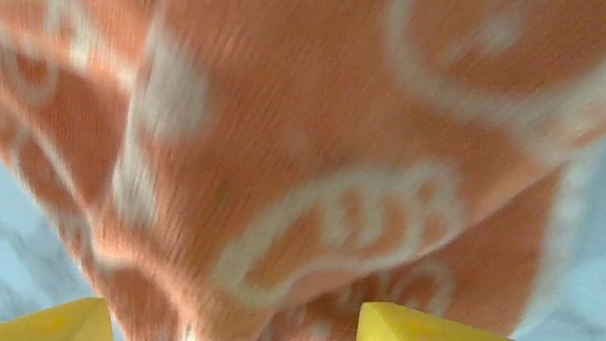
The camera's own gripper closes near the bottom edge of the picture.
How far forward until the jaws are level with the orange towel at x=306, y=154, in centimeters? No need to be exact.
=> 1 cm
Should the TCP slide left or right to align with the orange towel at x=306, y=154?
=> right
